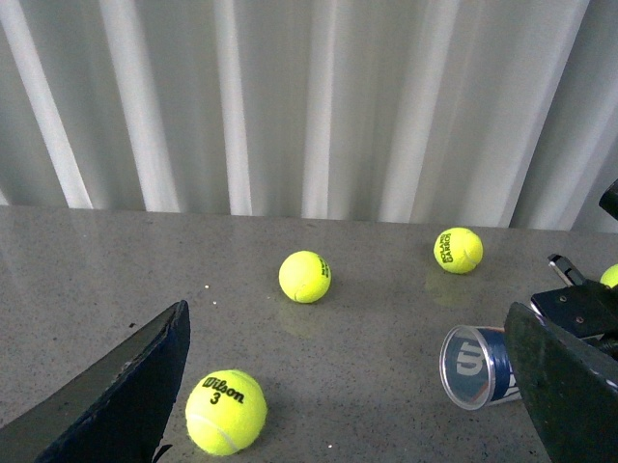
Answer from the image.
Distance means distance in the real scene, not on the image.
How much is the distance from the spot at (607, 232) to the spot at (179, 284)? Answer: 0.782 metres
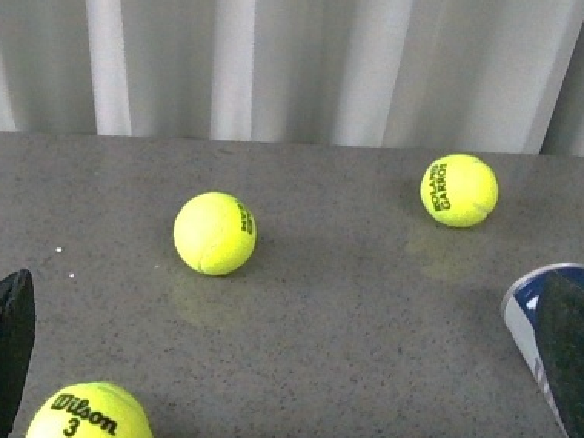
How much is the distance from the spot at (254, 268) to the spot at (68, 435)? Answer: 0.244 metres
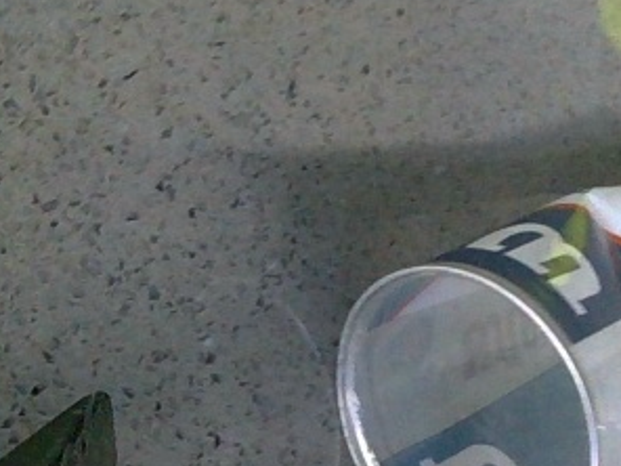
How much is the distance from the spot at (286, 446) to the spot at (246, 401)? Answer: 0.017 metres
